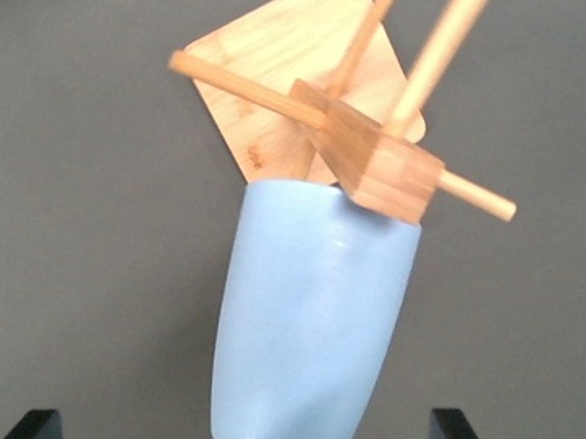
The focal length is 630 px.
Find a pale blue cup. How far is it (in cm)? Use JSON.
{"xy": [319, 272], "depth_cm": 24.5}
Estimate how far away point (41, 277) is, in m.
0.576
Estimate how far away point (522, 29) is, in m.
0.544
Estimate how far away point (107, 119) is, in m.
0.543
